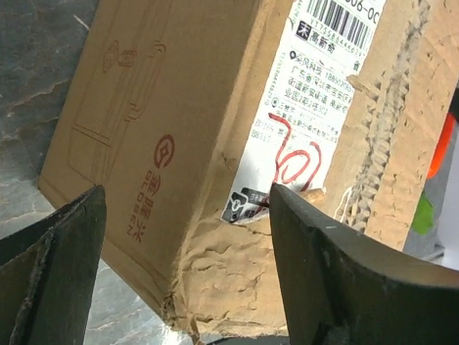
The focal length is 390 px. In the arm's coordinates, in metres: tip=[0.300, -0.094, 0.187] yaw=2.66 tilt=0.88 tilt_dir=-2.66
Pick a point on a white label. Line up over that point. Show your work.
White label: pixel (333, 21)
Going straight down, the gripper lands at: (177, 190)
Error right in the picture ≈ 0.066 m
Error up in the picture ≈ 0.067 m
Picture right, in the arm's axes = (cos(yaw), sin(yaw)) = (cos(2.66), sin(2.66)) = (-0.886, 0.463)
Picture up, in the arm's axes = (-sin(yaw), cos(yaw)) = (-0.463, -0.886)
Move = error right · picture right + error up · picture up = 0.066 · (-0.886, 0.463) + 0.067 · (-0.463, -0.886) = (-0.089, -0.029) m
Goal = tip + move = (0.300, -0.094) + (-0.089, -0.029) = (0.211, -0.123) m
Length of the move = √((-0.089)² + (-0.029)²) = 0.094 m
Lined up before moving (within 0.02 m)? 0.094 ≥ 0.02, so no
